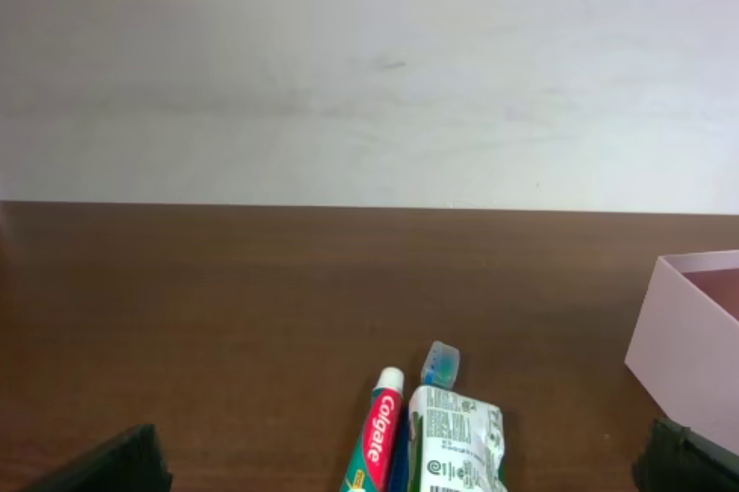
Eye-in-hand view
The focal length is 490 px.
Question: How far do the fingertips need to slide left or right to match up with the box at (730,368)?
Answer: 17.2 centimeters right

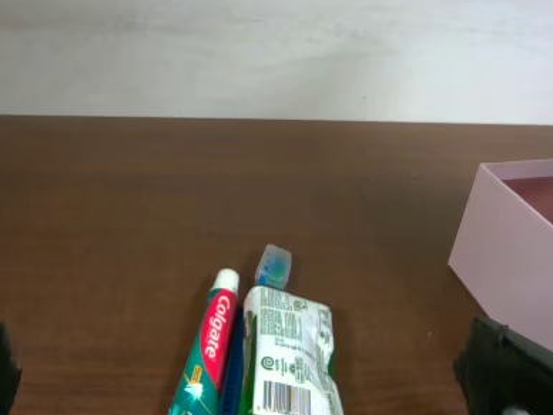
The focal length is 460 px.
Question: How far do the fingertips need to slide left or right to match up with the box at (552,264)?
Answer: 17.2 centimeters right

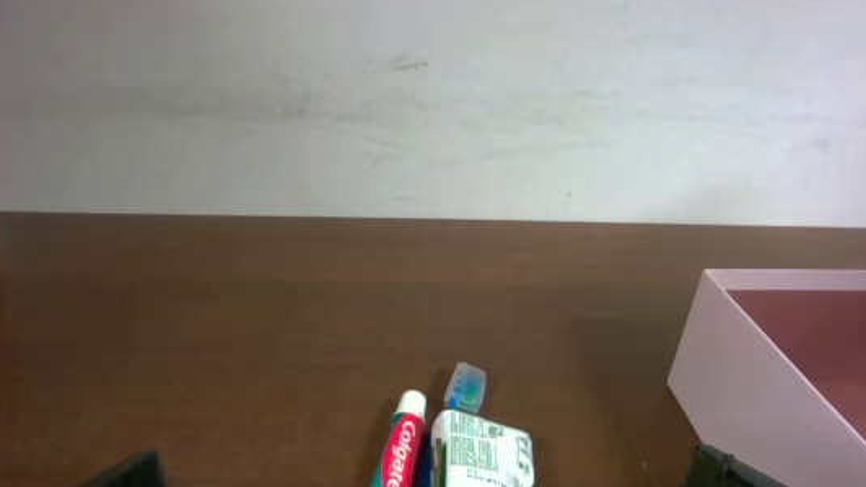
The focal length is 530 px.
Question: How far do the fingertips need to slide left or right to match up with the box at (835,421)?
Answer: 17.3 centimeters right

